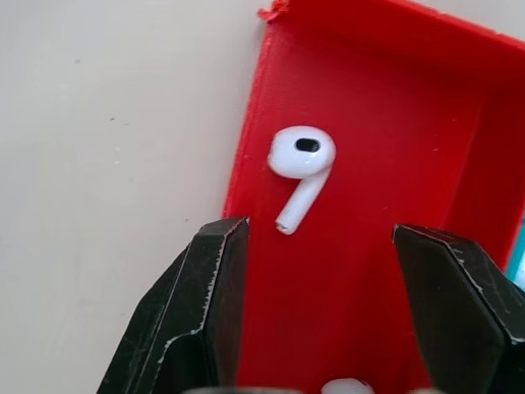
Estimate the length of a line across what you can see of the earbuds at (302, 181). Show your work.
True size ≈ 1.6 cm
Edges: (270, 168), (321, 189)
Size in the image = √((321 − 270)² + (189 − 168)²) = 55 px
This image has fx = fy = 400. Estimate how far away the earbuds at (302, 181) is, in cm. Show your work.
Depth = focal length × true size ÷ size in the image = 400 × 1.6 ÷ 55 = 11.6 cm
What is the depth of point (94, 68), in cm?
11.3
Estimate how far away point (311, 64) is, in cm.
11.7
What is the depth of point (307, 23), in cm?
11.2
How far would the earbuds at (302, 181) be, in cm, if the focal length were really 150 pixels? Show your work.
Depth = focal length × true size ÷ size in the image = 150 × 1.6 ÷ 55 = 4.4 cm
